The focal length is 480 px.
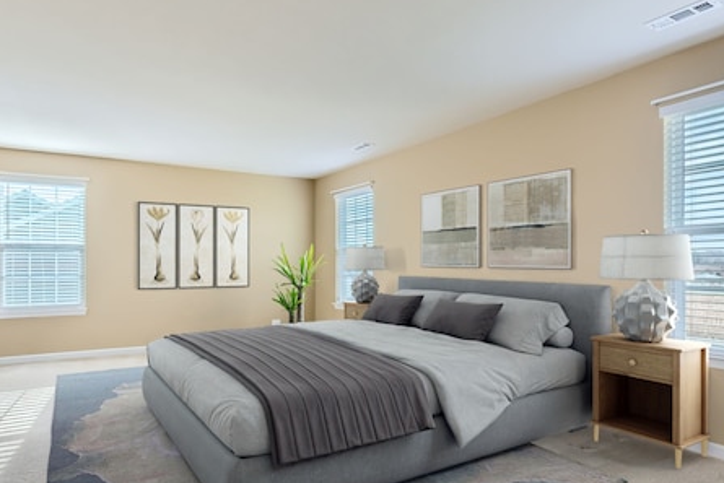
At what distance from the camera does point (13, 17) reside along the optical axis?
2.44 metres

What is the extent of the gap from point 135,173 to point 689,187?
5.69m

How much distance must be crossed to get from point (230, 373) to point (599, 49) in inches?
120

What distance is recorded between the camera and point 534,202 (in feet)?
13.9

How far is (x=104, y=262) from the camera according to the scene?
5757mm

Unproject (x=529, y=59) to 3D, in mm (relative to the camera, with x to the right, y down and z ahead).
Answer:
(1092, -1207, 3349)

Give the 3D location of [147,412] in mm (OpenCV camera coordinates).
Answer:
(-1709, 1357, 3642)

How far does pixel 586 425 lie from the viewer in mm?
3634

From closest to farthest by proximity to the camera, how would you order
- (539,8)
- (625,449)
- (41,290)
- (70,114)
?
1. (539,8)
2. (625,449)
3. (70,114)
4. (41,290)

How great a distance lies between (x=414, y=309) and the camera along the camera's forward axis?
179 inches

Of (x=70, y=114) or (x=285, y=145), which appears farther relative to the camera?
(x=285, y=145)

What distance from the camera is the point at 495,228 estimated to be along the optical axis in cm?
457

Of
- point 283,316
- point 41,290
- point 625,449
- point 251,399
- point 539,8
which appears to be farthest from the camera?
point 283,316

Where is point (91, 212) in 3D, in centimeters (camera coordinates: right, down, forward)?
(-338, -36, 568)

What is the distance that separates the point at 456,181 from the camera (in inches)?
197

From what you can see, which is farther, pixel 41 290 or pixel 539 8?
pixel 41 290

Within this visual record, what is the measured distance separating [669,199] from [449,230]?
1.96 meters

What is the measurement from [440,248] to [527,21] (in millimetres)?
2663

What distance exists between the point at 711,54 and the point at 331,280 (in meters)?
4.89

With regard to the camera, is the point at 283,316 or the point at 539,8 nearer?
the point at 539,8

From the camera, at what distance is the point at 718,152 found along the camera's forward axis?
128 inches

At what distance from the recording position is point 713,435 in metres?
3.18

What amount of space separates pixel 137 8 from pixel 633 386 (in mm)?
3959
